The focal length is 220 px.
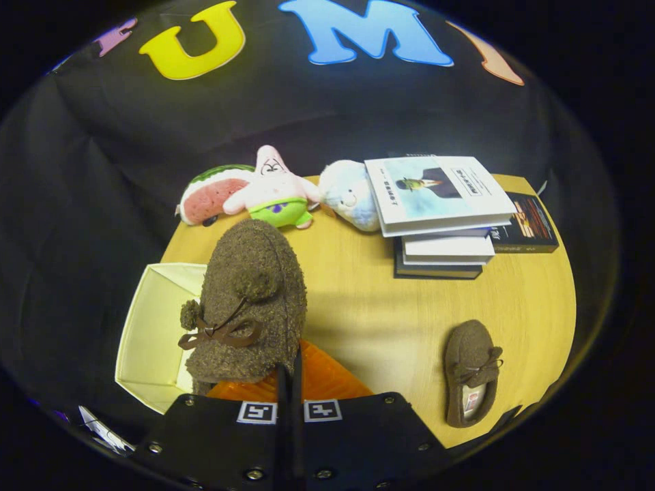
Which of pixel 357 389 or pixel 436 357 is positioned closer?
pixel 357 389

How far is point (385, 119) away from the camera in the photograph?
1.542 feet

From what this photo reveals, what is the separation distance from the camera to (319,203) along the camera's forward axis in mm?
511

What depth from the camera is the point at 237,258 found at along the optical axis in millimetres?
128

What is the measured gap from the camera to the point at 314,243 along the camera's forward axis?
1.606 feet

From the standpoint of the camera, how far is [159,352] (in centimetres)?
29.3

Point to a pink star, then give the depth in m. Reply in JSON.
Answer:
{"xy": [273, 189], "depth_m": 0.449}

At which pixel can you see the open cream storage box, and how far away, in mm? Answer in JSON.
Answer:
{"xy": [149, 335], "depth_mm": 282}

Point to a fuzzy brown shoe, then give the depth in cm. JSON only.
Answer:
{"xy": [248, 307], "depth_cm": 11.0}

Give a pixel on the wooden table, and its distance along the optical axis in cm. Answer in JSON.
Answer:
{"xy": [381, 307], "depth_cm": 37.8}

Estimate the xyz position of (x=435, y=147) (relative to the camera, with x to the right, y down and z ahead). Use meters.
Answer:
(0.311, -0.309, 0.515)

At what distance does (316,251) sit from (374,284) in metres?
0.146

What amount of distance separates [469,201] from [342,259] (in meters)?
0.277

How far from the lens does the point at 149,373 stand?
0.247m

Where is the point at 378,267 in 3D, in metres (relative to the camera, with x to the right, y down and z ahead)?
(0.100, 0.048, 0.428)

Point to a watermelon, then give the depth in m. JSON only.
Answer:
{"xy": [211, 194], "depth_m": 0.513}

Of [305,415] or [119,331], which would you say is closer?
[305,415]

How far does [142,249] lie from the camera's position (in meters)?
0.785

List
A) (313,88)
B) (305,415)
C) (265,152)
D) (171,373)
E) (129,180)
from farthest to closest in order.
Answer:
1. (129,180)
2. (265,152)
3. (313,88)
4. (171,373)
5. (305,415)

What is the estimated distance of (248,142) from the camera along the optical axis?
54.8 centimetres

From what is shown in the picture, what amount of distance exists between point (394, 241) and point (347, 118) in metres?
0.367

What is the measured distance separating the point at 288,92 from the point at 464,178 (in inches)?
17.62
